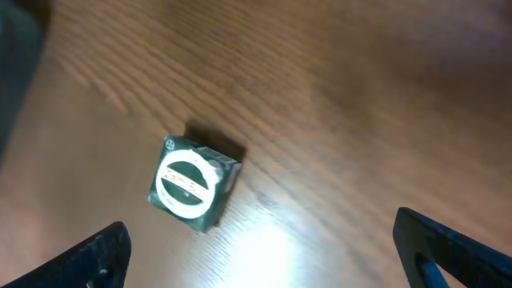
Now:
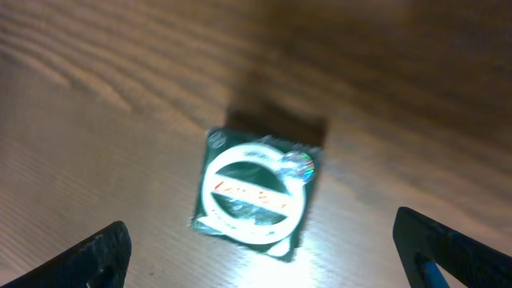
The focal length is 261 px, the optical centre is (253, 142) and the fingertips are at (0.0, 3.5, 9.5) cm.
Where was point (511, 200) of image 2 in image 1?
[347, 216]
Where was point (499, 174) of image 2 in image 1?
[343, 198]
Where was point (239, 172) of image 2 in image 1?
[181, 168]
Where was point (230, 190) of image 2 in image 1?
[174, 178]
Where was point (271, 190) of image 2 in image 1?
[197, 183]
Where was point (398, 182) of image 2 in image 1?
[284, 193]
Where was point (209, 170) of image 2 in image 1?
[163, 162]
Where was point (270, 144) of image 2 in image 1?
[201, 153]
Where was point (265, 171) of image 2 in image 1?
[195, 170]
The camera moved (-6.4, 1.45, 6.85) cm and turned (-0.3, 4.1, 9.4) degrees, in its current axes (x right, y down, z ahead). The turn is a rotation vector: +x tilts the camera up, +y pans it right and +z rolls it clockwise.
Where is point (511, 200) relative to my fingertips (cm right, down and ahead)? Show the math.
In image 1: (347, 216)
Lens distortion: small
Corrected for the turn = (347, 216) rotated by (0.3, -4.1, -9.4) degrees = (337, 198)
Shift in x = 337 - 511 = -174 px
Pixels from centre = 337 - 253 = 84 px
Depth = (focal length × move right - pixels from centre × move ahead) / shift = (261 × (-6.4) - 84 × 6.85) / (-174) = (-1670.4 - 575.4) / (-174) = -2245.8 / (-174) = 12.9 cm
Right of the camera ≈ 12.9 cm
Down from the camera ≈ 2.9 cm
Offset = (right, down, depth) - fingertips = (12.9, 2.9, 12.9) - (0.0, 3.5, 9.5) = (12.9, -0.6, 3.4) cm
Is that point where the fingertips would close? no
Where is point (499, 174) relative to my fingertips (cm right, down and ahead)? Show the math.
In image 1: (343, 198)
Lens distortion: small
Corrected for the turn = (343, 198) rotated by (0.3, -4.1, -9.4) degrees = (330, 182)
Shift in x = 330 - 499 = -169 px
Pixels from centre = 330 - 253 = 77 px
Depth = (focal length × move right - pixels from centre × move ahead) / shift = (261 × (-6.4) - 77 × 6.85) / (-169) = (-1670.4 - 527.45) / (-169) = -2197.85 / (-169) = 13.0 cm
Right of the camera = (x - centre x) × depth / focal length = (499 - 253) × 13.0 / 261 = 12.3 cm
Down from the camera = (y - centre y) × depth / focal length = (174 - 142) × 13.0 / 261 = 1.6 cm
Offset = (right, down, depth) - fingertips = (12.3, 1.6, 13.0) - (0.0, 3.5, 9.5) = (12.3, -1.9, 3.5) cm
Is that point where the fingertips would close? no
